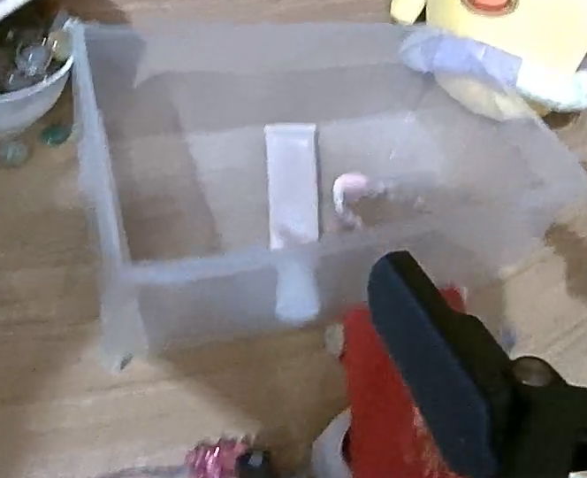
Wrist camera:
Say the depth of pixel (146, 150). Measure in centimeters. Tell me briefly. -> Seen from the camera, pixel (146, 150) lies at a depth of 31.9 centimeters.
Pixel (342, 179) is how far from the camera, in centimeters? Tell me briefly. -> Along the camera's viewing axis, pixel (342, 179) is 31.8 centimeters out.
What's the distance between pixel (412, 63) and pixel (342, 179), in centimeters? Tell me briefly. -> The Euclidean distance from pixel (412, 63) to pixel (342, 179) measures 12.3 centimeters.
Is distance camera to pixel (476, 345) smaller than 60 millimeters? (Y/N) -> N
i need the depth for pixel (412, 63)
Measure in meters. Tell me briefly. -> The distance from the camera to pixel (412, 63) is 0.378 meters.
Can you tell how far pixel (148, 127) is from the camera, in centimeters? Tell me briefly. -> The distance from the camera to pixel (148, 127) is 32.4 centimeters.
